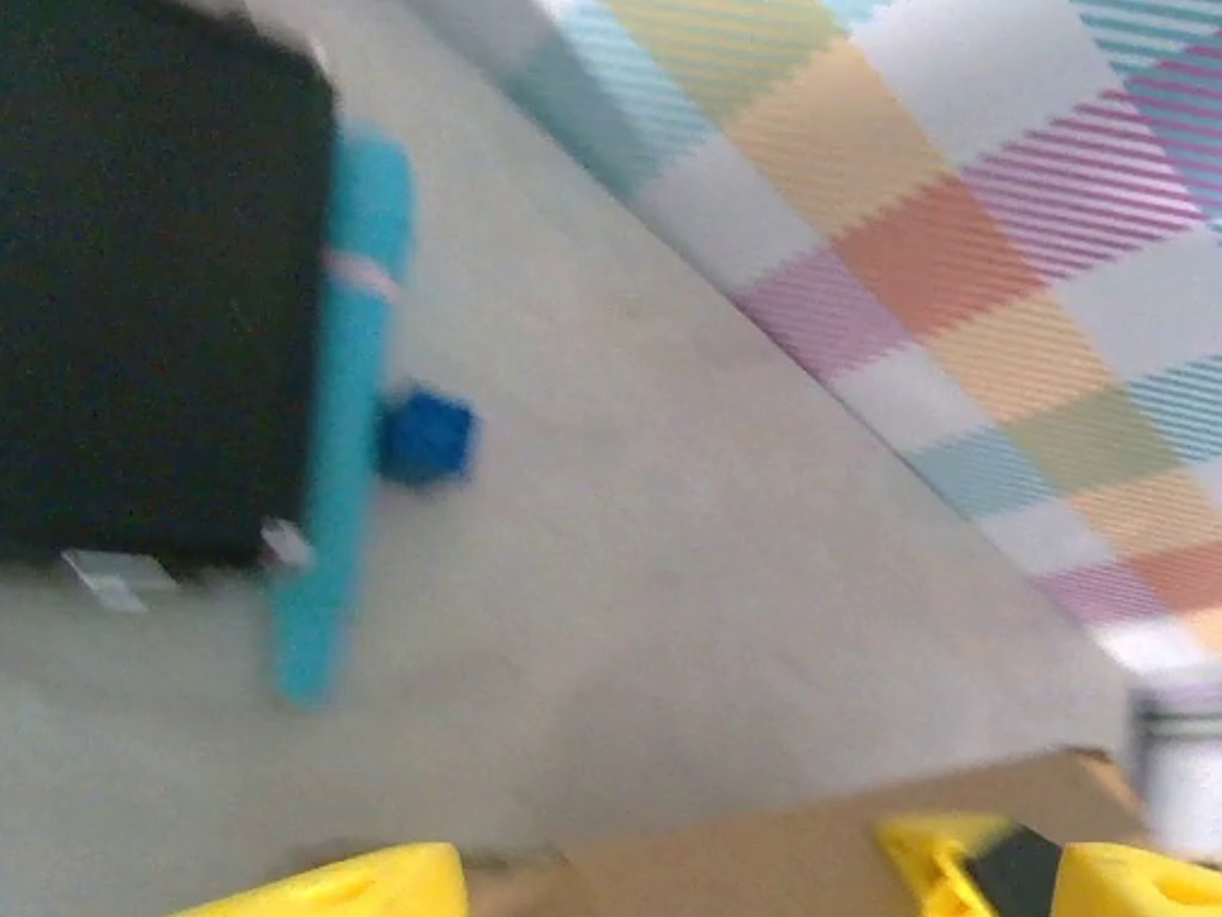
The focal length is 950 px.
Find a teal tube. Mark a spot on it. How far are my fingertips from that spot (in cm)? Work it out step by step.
Where the fingertips would meet: at (761, 895), depth ≈ 9.3 cm
Teal tube: at (335, 417), depth ≈ 36.7 cm
Forward = object depth - fingertip depth = 36.7 - 9.3 = 27.4 cm
Right of the fingertips ≈ -16.4 cm
Down from the fingertips ≈ -8.2 cm
Total distance = sqrt(forward^2 + right^2 + down^2) = sqrt(27.4^2 + (-16.4)^2 + (-8.2)^2) = 33.0 cm
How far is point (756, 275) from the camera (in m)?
0.565
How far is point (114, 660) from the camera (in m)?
0.332
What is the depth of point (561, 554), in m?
0.468
